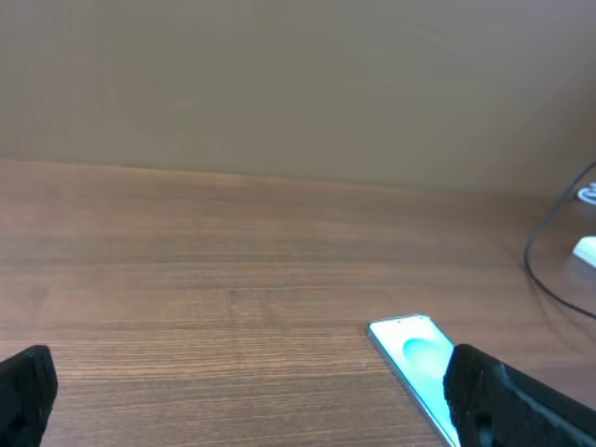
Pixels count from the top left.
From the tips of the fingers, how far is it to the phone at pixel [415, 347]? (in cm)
30.1 centimetres.
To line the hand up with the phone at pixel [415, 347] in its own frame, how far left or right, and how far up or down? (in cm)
14.1 centimetres to the right / 17.8 centimetres down.
